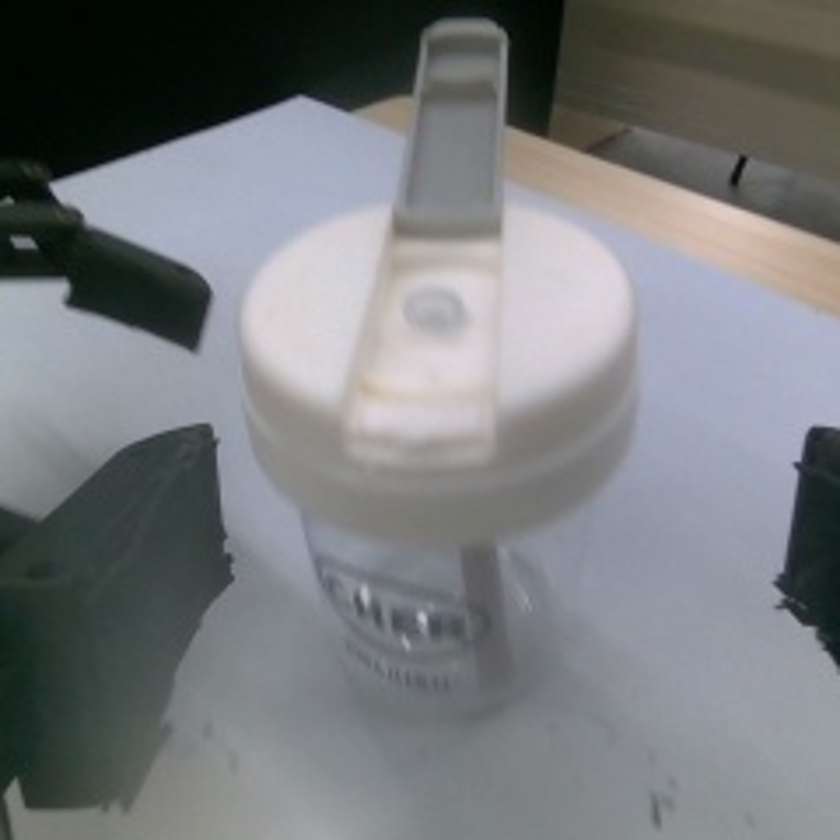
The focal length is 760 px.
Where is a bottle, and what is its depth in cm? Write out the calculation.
Pixel: (439, 320)
Endpoints: (255, 454), (631, 292)
Size in pixels = sqrt((631 - 255)**2 + (454 - 292)**2) = 409 px
True size ~ 7.6 cm
Depth = focal length * true size / size in pixels = 760 * 7.6 / 409 = 14.1 cm
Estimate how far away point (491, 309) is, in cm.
13.8
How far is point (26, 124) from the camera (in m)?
0.70
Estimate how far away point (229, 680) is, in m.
0.21
